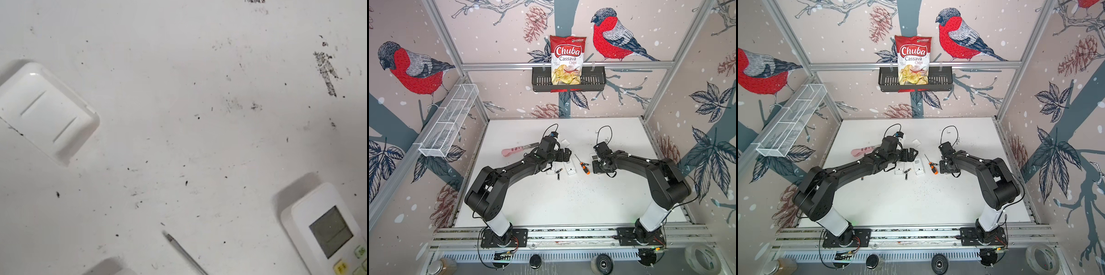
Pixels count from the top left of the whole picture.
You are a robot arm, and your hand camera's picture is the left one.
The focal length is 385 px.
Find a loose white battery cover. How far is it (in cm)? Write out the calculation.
Position in the image: (45, 111)
Edge pixels: (22, 135), (64, 85)
Size in the image = sqrt((64 - 22)^2 + (135 - 85)^2) = 65 px
Actual size ≈ 3.8 cm
Depth = focal length * actual size / size in the image = 385 * 3.8 / 65 = 22.5 cm
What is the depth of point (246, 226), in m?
0.266
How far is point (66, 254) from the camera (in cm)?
21.0
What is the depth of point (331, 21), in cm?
39.6
